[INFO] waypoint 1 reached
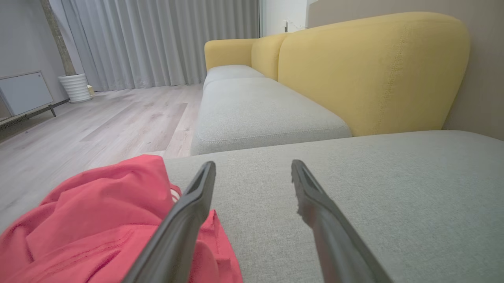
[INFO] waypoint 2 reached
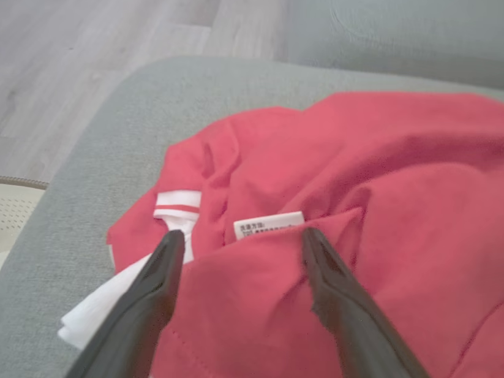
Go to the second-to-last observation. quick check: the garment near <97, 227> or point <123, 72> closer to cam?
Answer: The garment near <97, 227>
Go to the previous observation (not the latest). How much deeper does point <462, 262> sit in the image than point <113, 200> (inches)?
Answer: Roughly 1.0 inches
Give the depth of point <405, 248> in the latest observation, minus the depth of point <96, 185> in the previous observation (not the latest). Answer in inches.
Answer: -2.5 inches
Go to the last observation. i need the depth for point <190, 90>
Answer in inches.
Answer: Roughly 11.9 inches
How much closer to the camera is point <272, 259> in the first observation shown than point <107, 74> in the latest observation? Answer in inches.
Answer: 27.5 inches
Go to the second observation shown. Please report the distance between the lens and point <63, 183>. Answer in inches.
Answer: Roughly 9.3 inches
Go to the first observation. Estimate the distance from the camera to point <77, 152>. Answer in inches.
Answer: Roughly 50.0 inches
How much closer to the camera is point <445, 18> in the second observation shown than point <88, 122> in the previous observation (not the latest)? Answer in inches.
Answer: 54.8 inches
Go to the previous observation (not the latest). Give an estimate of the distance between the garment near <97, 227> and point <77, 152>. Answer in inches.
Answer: Roughly 60.7 inches
